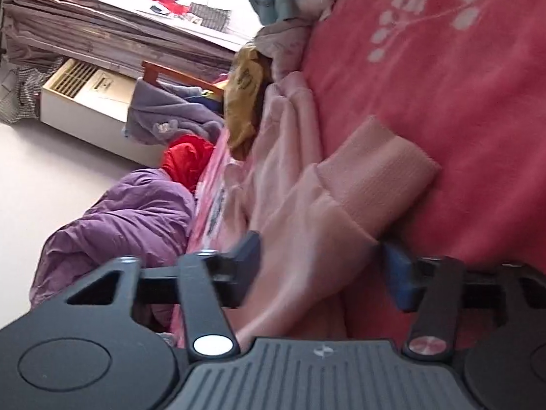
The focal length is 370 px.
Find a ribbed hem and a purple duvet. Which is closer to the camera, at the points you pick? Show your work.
Ribbed hem: at (378, 172), depth ≈ 13.2 cm
Purple duvet: at (143, 216), depth ≈ 94.0 cm
Depths: 13.2 < 94.0
Closer to the camera: ribbed hem
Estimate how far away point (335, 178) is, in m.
0.148
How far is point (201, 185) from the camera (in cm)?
115.0
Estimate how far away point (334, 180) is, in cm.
14.8
